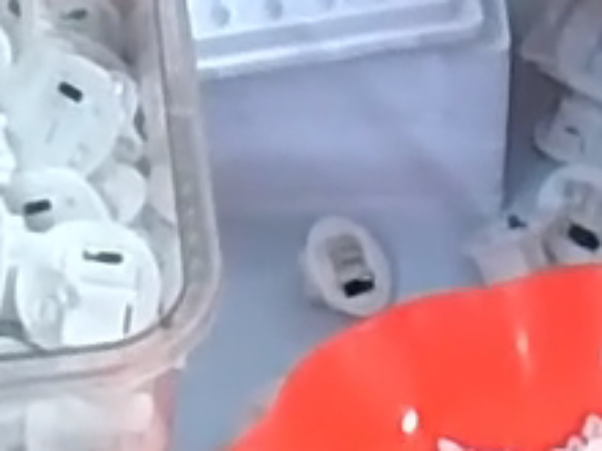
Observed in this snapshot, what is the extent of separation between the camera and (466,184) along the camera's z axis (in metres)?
0.50

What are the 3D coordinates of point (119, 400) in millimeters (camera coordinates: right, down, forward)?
(-39, 38, 344)

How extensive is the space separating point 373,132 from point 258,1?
69 mm

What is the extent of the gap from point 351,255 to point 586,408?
0.350 feet

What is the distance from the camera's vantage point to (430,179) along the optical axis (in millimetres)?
510

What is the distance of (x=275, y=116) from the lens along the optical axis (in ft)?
1.62

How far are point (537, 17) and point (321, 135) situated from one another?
89mm

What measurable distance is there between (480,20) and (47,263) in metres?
0.16

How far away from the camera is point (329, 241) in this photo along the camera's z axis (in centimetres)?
49.2

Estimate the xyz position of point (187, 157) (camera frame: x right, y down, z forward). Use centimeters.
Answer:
(-2.4, -1.5, 34.0)

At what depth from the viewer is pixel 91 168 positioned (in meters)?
0.39

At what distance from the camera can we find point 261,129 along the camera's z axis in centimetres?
49.2

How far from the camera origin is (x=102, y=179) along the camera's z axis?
0.39 m

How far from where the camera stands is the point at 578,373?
415 mm

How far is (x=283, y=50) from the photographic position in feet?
1.50

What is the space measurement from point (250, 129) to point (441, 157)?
0.202ft

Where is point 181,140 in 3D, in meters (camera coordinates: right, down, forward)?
(-0.026, -0.019, 0.344)
